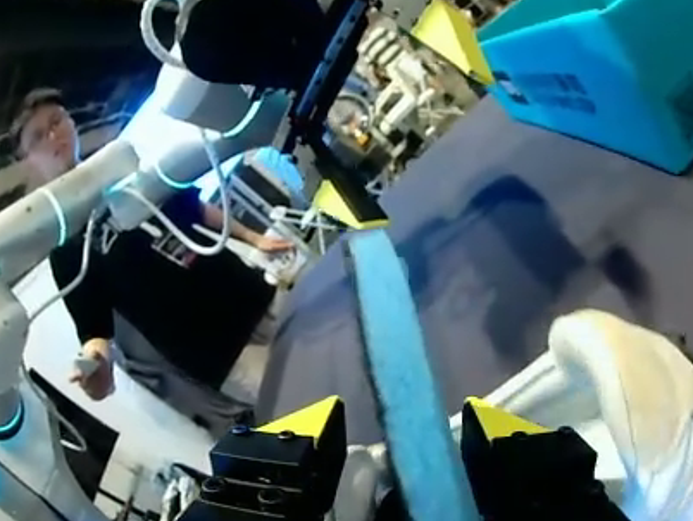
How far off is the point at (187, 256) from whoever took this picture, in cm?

83.8 cm.

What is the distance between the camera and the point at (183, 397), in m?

2.735 m.

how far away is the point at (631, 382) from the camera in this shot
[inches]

2.6 in.

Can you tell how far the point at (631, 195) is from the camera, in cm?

21.9 cm.

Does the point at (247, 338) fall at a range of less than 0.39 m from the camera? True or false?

False.

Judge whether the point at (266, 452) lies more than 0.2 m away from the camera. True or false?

False.

